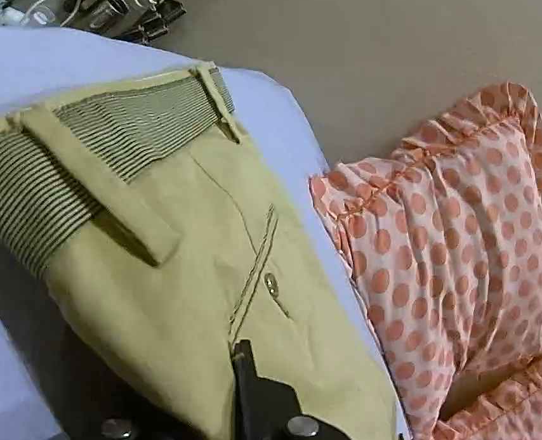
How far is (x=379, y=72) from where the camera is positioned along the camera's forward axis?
589mm

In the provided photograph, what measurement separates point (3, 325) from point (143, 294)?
35mm

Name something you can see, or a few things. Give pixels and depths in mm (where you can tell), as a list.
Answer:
- striped waistband (91,142)
- pink polka-dot pillow (461,275): 502 mm

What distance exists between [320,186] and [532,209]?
362 mm

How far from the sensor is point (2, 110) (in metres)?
0.09

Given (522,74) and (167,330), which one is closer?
(167,330)

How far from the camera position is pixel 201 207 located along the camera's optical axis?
135 millimetres

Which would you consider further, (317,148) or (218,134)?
(317,148)

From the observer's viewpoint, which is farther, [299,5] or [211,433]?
[299,5]

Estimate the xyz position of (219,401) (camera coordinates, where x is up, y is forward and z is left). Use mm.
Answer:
(-43, 85, 11)

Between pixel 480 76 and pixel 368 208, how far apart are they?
336mm

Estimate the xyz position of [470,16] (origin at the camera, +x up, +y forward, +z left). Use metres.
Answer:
(0.343, 0.529, -0.345)

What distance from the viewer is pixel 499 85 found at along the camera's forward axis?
1.761 feet

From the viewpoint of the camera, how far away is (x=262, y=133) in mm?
342

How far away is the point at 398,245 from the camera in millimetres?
459

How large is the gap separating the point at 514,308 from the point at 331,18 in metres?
0.55

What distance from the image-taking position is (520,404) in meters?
0.58

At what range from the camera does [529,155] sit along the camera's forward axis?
0.54m
